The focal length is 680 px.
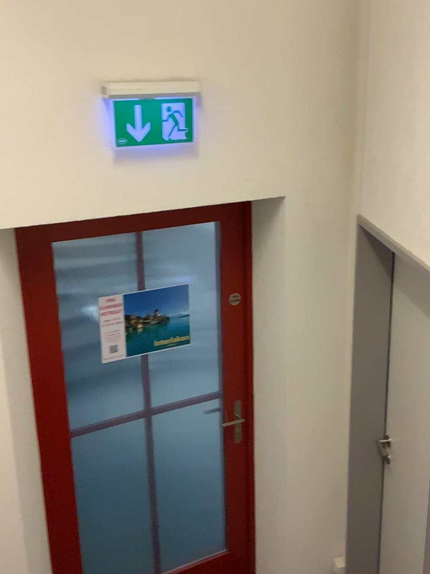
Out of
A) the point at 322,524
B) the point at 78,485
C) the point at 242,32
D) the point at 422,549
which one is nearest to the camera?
the point at 422,549

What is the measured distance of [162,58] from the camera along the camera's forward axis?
2.36 metres

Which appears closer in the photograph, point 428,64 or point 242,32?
point 428,64

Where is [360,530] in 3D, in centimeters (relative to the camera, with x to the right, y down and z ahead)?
(69, 114, 320)

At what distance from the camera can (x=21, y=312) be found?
2.58m

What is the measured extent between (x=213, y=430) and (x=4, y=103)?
6.04 feet

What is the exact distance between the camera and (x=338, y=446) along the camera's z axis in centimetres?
326

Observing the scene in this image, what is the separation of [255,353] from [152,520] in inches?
38.3

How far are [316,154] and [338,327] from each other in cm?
80

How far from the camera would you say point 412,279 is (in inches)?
100

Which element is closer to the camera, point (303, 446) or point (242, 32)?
point (242, 32)

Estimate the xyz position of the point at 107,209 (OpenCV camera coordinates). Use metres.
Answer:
(-0.38, -0.27, 2.41)

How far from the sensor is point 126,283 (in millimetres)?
2958

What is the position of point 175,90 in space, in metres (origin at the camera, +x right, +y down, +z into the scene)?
(-0.14, -0.69, 2.38)

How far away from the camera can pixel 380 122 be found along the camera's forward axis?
2.45 meters

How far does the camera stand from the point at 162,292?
9.89ft

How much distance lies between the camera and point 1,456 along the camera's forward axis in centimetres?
246

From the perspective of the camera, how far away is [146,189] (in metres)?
2.46

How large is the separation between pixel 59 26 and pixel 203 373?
1681mm

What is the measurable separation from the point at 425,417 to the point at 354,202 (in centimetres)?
92

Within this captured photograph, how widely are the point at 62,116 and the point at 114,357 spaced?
1.10m

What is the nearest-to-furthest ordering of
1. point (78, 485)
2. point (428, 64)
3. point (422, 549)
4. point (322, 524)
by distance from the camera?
point (428, 64)
point (422, 549)
point (78, 485)
point (322, 524)
